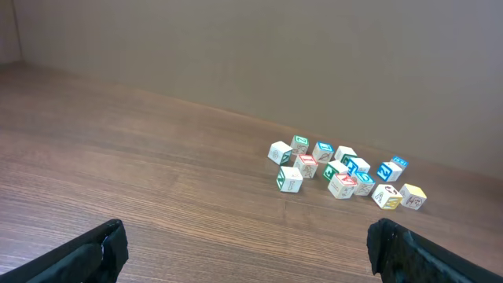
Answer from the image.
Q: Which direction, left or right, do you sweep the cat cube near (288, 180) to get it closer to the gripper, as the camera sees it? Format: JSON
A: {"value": "left"}
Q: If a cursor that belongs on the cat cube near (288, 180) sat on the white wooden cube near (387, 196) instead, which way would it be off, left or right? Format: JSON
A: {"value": "right"}
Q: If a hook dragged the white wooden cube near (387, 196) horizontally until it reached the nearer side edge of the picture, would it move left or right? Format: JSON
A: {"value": "right"}
